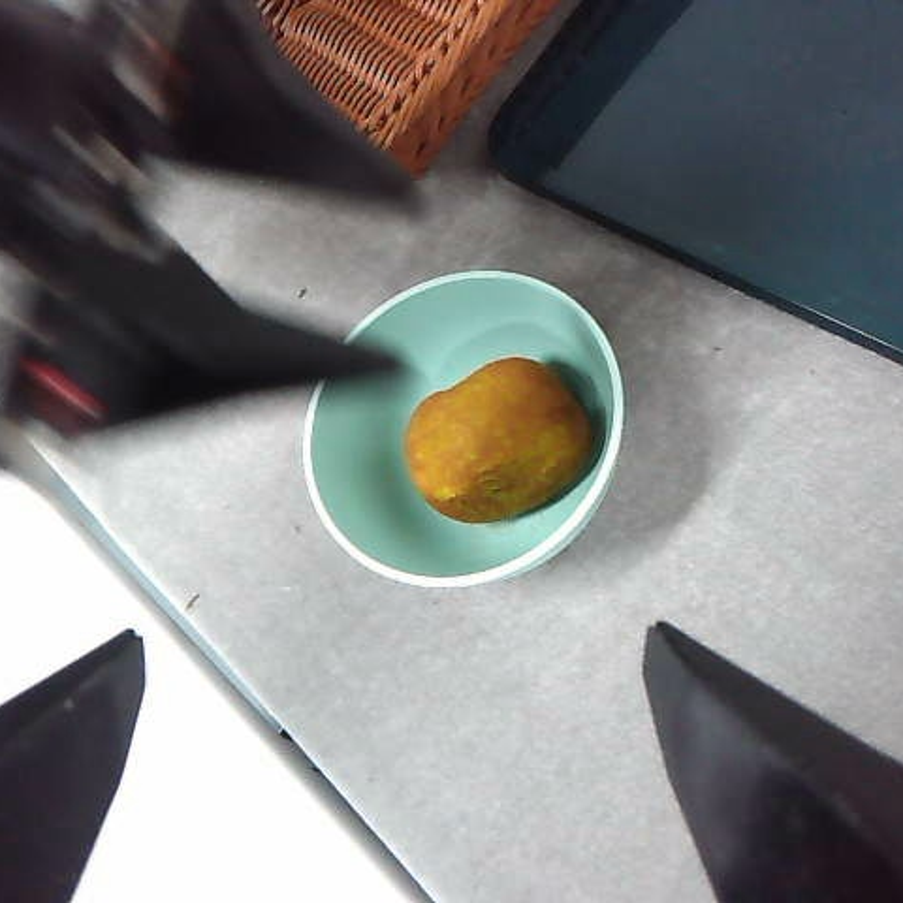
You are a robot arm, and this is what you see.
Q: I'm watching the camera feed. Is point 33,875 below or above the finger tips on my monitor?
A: Below
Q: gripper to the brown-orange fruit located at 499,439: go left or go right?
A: Right
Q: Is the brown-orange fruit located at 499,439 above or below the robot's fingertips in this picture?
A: Above
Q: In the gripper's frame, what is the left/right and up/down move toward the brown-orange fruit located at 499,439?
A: Right 0.037 metres and down 0.035 metres
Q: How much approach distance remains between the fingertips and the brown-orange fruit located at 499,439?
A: 0.180 metres
